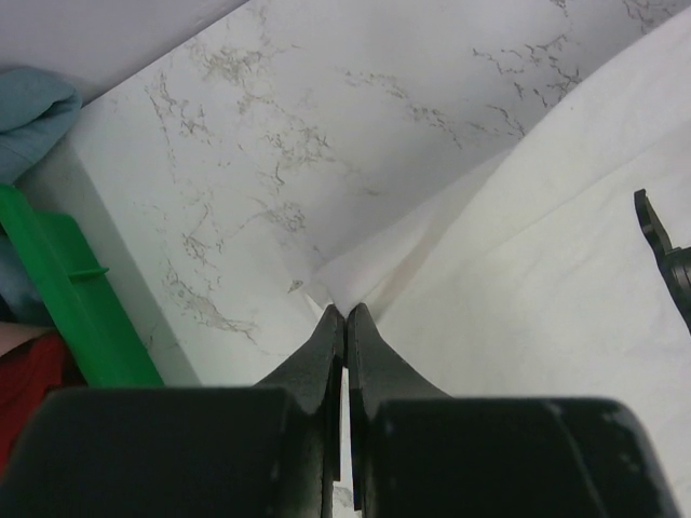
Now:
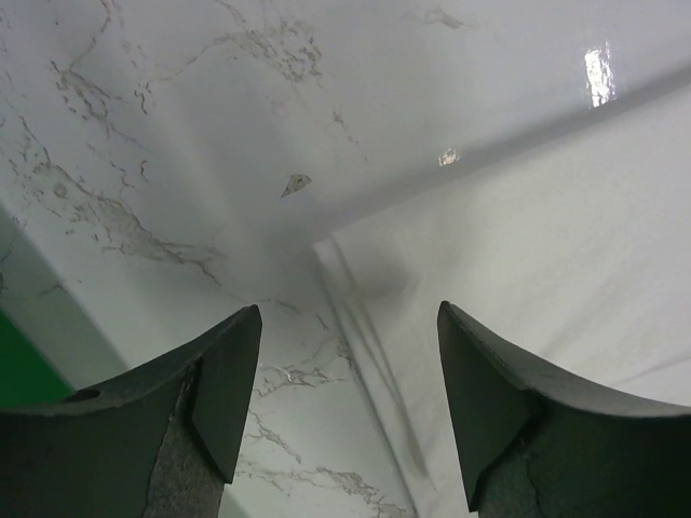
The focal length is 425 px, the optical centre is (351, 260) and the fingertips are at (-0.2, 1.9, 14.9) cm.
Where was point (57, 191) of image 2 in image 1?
[179, 293]
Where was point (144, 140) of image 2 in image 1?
[219, 267]
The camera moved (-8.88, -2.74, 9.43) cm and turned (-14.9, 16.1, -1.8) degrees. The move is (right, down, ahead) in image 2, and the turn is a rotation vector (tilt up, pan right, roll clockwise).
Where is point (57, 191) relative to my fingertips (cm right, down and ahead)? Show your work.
Same point in image 1: (179, 293)
Lens distortion: small
Without the rotation = (179, 293) rotated by (14.9, -16.1, 1.8) degrees = (13, 168)
Parallax in x = 13 - 57 = -44 px
Pixels from centre = 13 - 351 = -338 px
Depth = (focal length × move right - pixels from centre × move ahead) / parallax = (425 × (-8.88) - (-338) × 9.43) / (-44) = (-3774 - (-3187.34)) / (-44) = -586.66 / (-44) = 13.3 cm
Right of the camera ≈ -9.4 cm
Down from the camera ≈ -2.2 cm
From the fingertips = (right, down, depth) - fingertips = (-9.4, -2.2, 13.3) - (-0.2, 1.9, 14.9) = (-9.2, -4.1, -1.6) cm
Between the fingers? no
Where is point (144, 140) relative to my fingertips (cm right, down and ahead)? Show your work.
Same point in image 1: (219, 267)
Lens distortion: small
Without the rotation = (219, 267) rotated by (14.9, -16.1, 1.8) degrees = (65, 139)
Parallax in x = 65 - 144 = -79 px
Pixels from centre = 65 - 351 = -286 px
Depth = (focal length × move right - pixels from centre × move ahead) / parallax = (425 × (-8.88) - (-286) × 9.43) / (-79) = (-3774 - (-2696.98)) / (-79) = -1077.02 / (-79) = 13.6 cm
Right of the camera ≈ -6.7 cm
Down from the camera ≈ -3.9 cm
From the fingertips = (right, down, depth) - fingertips = (-6.7, -3.9, 13.6) - (-0.2, 1.9, 14.9) = (-6.5, -5.8, -1.3) cm
Between the fingers? no
